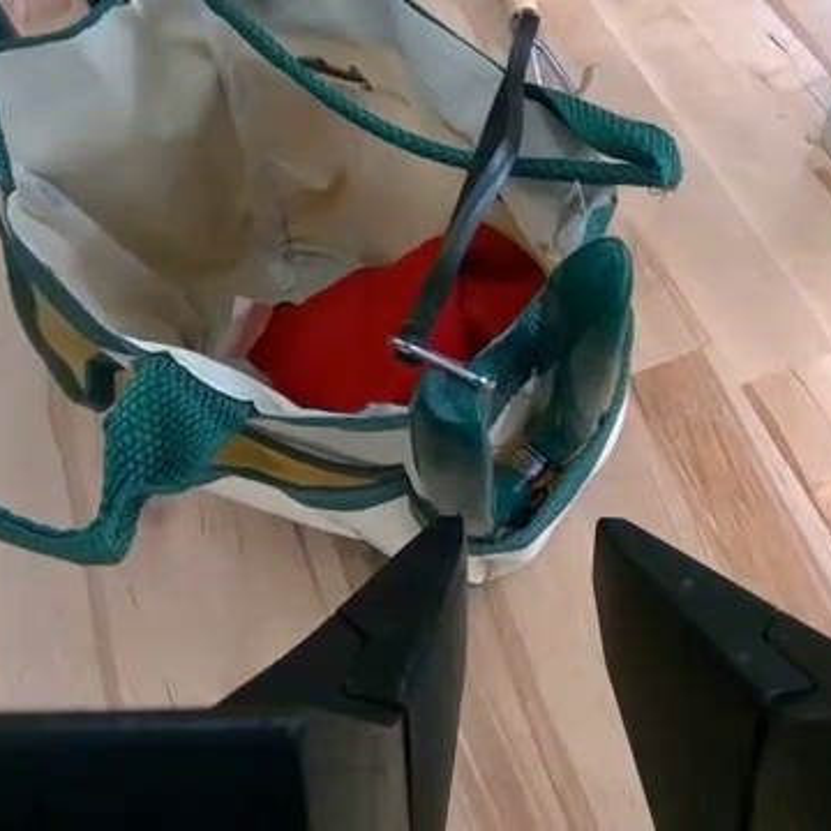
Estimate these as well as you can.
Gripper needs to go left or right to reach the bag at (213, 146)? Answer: left
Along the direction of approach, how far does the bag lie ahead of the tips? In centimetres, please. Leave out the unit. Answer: 16.7
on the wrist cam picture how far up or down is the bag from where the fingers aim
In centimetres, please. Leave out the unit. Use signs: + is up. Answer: 5.3
